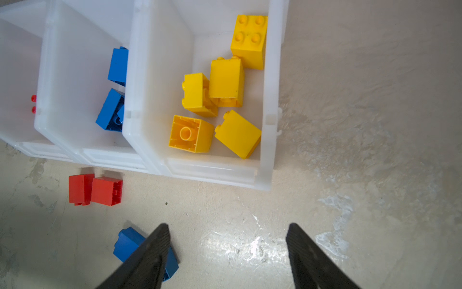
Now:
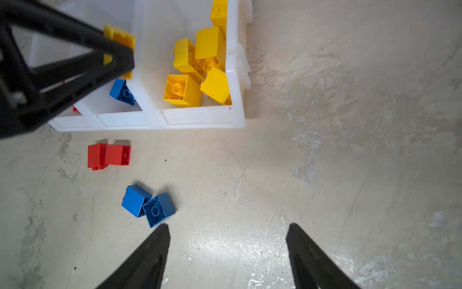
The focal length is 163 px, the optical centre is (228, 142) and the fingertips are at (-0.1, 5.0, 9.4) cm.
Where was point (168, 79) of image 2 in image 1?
[174, 121]
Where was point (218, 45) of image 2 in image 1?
[239, 84]
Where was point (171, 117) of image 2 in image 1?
[177, 166]
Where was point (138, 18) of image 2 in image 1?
[138, 45]
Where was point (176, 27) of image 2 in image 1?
[183, 48]
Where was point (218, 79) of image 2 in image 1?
[238, 125]
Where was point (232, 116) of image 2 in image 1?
[257, 179]
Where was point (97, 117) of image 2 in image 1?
[80, 153]
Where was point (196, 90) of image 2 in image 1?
[207, 133]
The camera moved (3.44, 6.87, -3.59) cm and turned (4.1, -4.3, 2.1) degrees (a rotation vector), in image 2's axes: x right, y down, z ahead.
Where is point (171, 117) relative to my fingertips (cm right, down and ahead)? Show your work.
In image 1: (177, 166)
Lens distortion: small
Corrected for the turn = (177, 166) rotated by (-4.1, 4.3, -2.1) degrees = (191, 179)
Parallax in y = 179 - 117 = 62 px
Pixels from centre = 179 - 142 = 37 px
Depth = (focal length * move down - pixels from centre * move ahead) / parallax = (163 * 6.87 - 37 * (-3.59)) / 62 = (1119.81 - (-132.83)) / 62 = 1252.64 / 62 = 20.2 cm
Right of the camera ≈ -7.0 cm
Down from the camera ≈ -2.8 cm
From the fingertips = (right, down, depth) - fingertips = (-7.0, -2.8, 20.2) - (-0.1, 5.0, 9.4) = (-6.9, -7.8, 10.8) cm
Between the fingers? no
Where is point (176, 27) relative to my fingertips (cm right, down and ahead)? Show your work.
In image 1: (183, 48)
Lens distortion: small, but non-square pixels can throw off triangulation
Estimated depth ≈ 23.8 cm
Right of the camera ≈ -7.6 cm
Down from the camera ≈ -15.7 cm
From the fingertips = (right, down, depth) - fingertips = (-7.6, -15.7, 23.8) - (-0.1, 5.0, 9.4) = (-7.5, -20.7, 14.4) cm
Between the fingers? no
